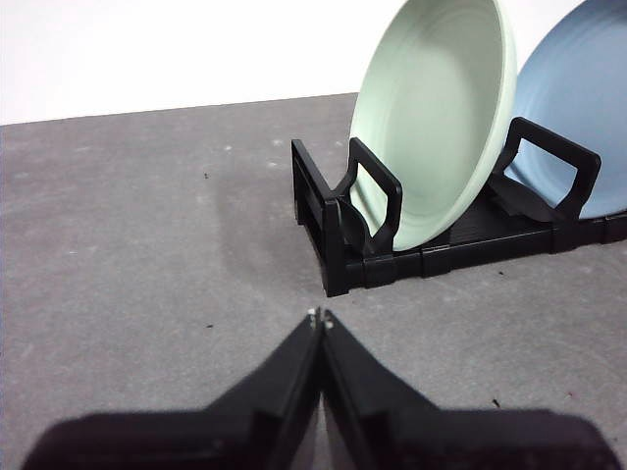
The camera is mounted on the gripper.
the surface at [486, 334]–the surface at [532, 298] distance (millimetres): 54
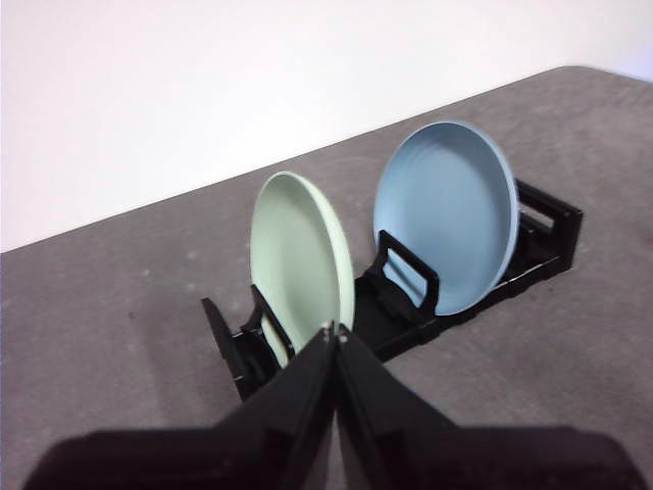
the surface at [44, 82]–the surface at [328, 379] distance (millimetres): 720
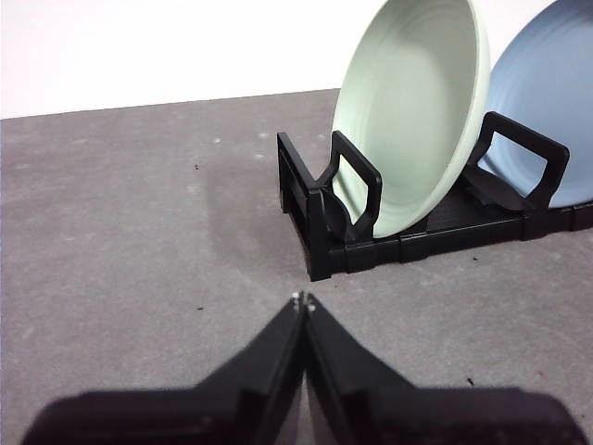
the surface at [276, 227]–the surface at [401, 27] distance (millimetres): 201
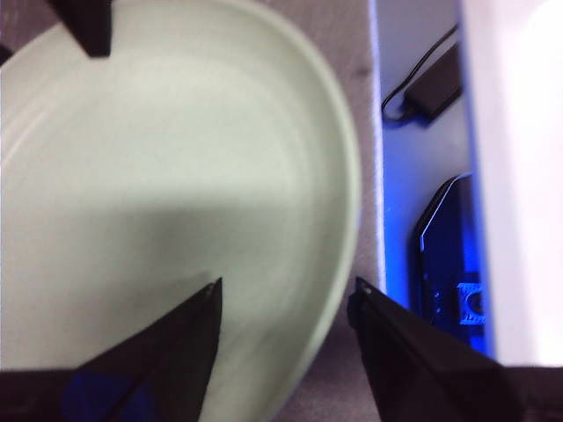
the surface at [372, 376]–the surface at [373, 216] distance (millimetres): 117
